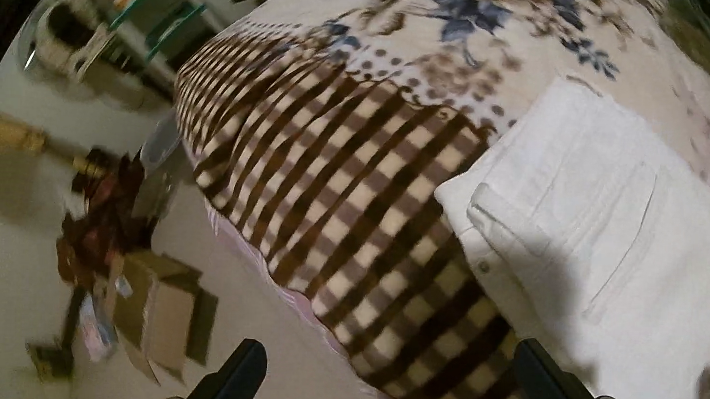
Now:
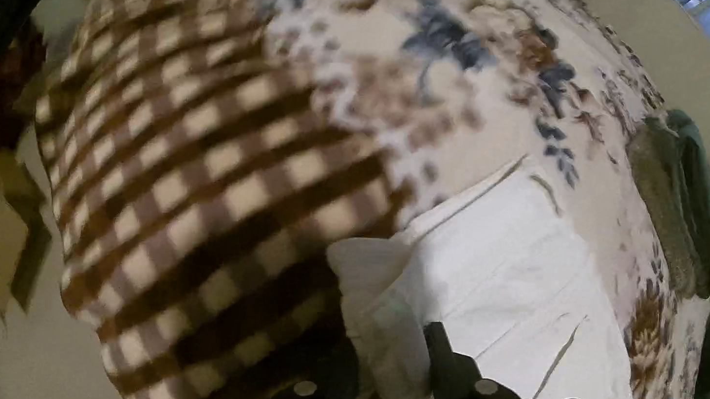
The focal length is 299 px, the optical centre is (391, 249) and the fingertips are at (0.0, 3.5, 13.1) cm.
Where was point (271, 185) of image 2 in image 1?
[403, 154]
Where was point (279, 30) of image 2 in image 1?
[356, 67]
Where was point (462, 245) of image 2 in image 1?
[535, 144]
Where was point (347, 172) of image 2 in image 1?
[445, 129]
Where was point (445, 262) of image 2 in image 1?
[527, 162]
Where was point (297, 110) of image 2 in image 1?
[398, 107]
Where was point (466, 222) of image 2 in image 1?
[532, 128]
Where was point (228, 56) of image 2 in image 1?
[333, 94]
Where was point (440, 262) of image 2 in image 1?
[523, 164]
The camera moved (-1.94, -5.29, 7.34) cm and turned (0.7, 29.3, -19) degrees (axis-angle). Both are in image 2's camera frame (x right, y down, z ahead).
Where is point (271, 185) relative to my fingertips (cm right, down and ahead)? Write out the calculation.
Same point in image 1: (403, 154)
Lens distortion: small
Corrected for the turn = (403, 154) rotated by (-0.7, -29.3, 19) degrees = (277, 133)
Parallax in y = 133 - 185 = -52 px
Pixels from centre = 133 - 249 = -116 px
Depth = (focal length · move down - pixels from centre · move ahead) / parallax = (299 · (-5.29) - (-116) · 7.34) / (-52) = (-1581.71 - (-851.44)) / (-52) = -730.27 / (-52) = 14.0 cm
Right of the camera ≈ -6.1 cm
Down from the camera ≈ -3.2 cm
From the fingertips = (right, down, depth) - fingertips = (-6.1, -3.2, 14.0) - (0.0, 3.5, 13.1) = (-6.1, -6.7, 0.9) cm
If I closed now, would that point be between the fingertips? no
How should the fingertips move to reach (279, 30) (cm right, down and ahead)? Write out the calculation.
Same point in image 1: (356, 67)
Lens distortion: too large to triangulate
Depth by eye ≈ 15.7 cm
Right of the camera ≈ -7.9 cm
Down from the camera ≈ -15.4 cm
From the fingertips = (right, down, depth) - fingertips = (-7.9, -15.4, 15.7) - (0.0, 3.5, 13.1) = (-7.9, -18.9, 2.6) cm
If I closed now, would that point be between the fingertips? no
